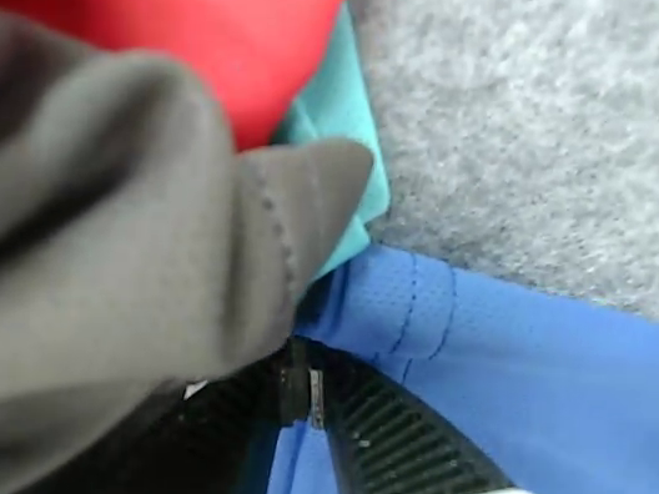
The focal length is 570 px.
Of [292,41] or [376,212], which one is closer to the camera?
[292,41]

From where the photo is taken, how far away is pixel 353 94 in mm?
84

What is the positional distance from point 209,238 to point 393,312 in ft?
0.220

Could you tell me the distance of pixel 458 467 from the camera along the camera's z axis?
8.7cm

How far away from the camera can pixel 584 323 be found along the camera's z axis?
0.114 metres

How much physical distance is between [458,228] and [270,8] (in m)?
0.058

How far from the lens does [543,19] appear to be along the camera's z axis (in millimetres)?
89

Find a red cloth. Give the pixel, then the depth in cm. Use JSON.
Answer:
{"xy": [236, 25], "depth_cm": 6.5}

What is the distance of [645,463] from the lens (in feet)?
0.417

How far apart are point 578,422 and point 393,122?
0.079 meters

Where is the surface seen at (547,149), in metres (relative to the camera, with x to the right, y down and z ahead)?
(0.038, -0.017, 0.100)

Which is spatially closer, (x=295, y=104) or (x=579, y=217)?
(x=295, y=104)

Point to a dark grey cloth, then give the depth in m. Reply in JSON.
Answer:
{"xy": [99, 211], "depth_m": 0.046}

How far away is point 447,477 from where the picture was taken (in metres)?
0.085

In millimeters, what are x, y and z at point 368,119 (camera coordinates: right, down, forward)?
(6, -19, 85)

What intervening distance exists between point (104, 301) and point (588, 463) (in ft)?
0.397

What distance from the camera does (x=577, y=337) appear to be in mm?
114

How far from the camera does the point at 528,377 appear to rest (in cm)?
12.0

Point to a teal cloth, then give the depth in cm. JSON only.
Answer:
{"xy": [341, 111], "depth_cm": 8.4}

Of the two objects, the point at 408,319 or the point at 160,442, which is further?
the point at 408,319
